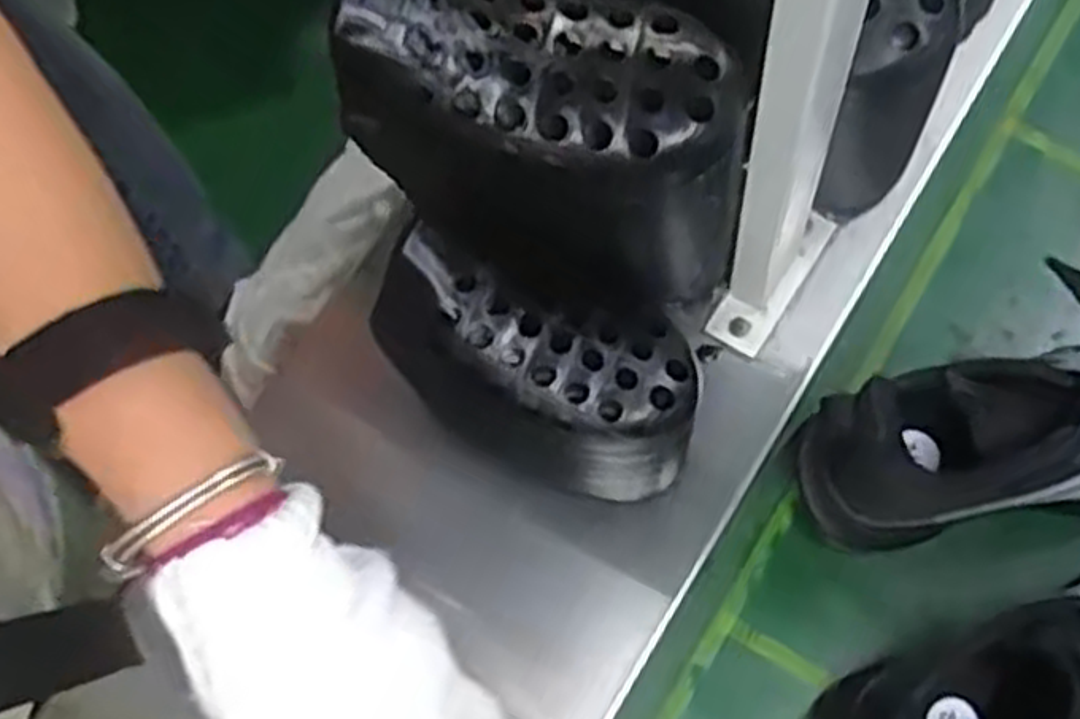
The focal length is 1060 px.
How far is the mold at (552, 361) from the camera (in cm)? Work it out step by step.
Endpoints: (372, 309), (692, 438)
Real size ≈ 15.2 cm
Apparent size = √((692 − 372)² + (438 − 309)²) = 345 px
Depth = focal length × real size ÷ apparent size = 1060 × 15.2 ÷ 345 = 46.7 cm
